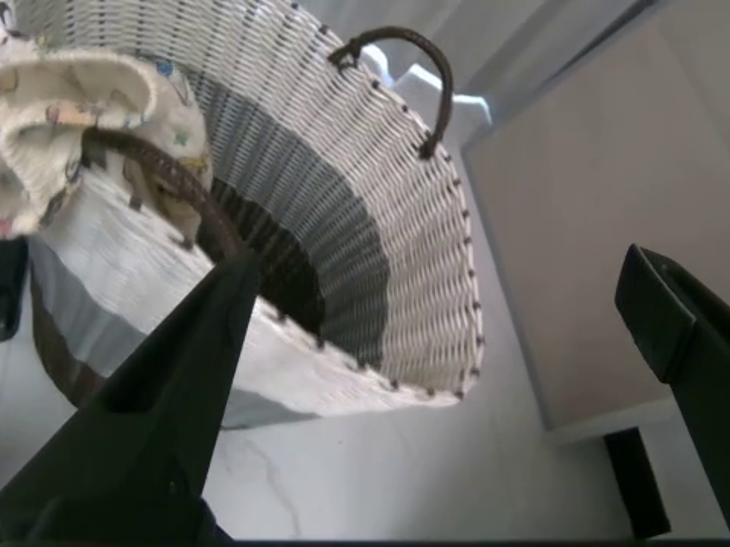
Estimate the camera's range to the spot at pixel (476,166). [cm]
139.6 cm or so.
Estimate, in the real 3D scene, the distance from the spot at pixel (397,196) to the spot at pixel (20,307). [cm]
Looks like 50.3 cm.
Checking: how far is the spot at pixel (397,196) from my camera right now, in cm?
Maybe 59.3 cm.
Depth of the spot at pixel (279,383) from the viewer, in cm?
About 41.8 cm.
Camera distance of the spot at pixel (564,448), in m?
It's 1.110 m away.
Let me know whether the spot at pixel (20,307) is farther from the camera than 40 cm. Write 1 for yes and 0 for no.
1
